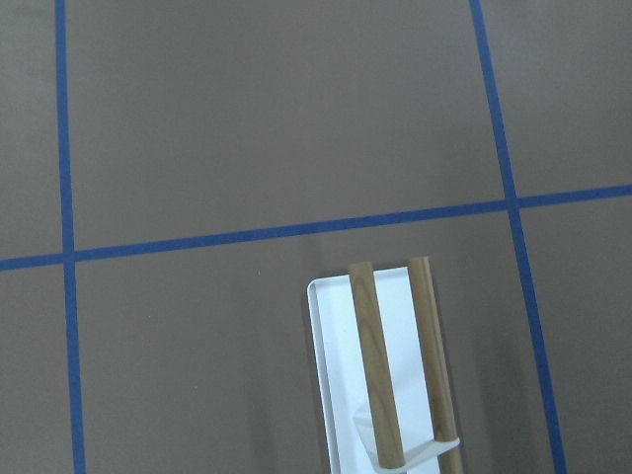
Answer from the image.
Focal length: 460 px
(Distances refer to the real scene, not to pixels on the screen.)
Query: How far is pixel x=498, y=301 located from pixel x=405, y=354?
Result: 9.4 cm
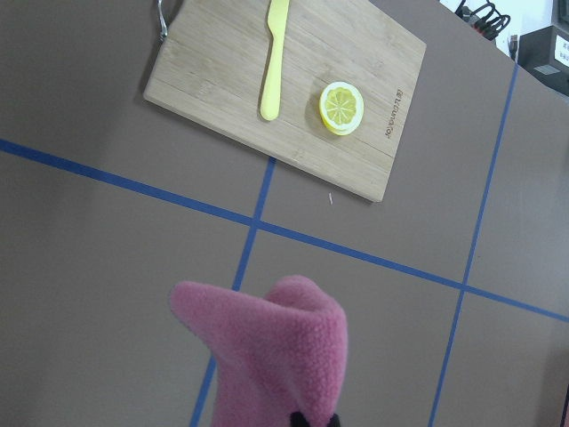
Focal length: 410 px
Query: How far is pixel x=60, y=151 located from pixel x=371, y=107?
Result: 37.0 cm
